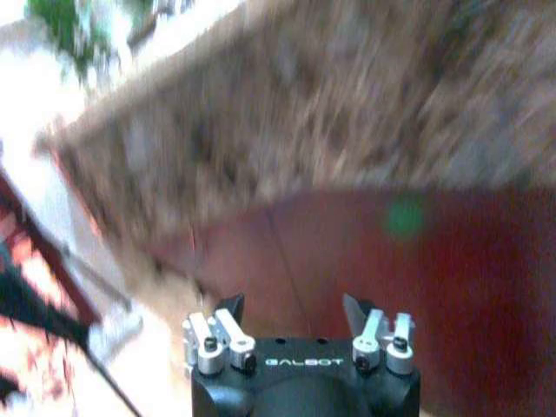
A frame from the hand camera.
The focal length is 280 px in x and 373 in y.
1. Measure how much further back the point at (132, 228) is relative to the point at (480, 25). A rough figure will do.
0.36 m
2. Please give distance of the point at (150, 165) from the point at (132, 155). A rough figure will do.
0.03 m
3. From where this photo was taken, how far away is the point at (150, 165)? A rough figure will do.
0.47 m
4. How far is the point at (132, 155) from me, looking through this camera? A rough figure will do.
0.47 m
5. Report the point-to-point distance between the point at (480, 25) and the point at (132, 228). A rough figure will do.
0.60 m
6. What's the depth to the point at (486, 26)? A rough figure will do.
0.21 m
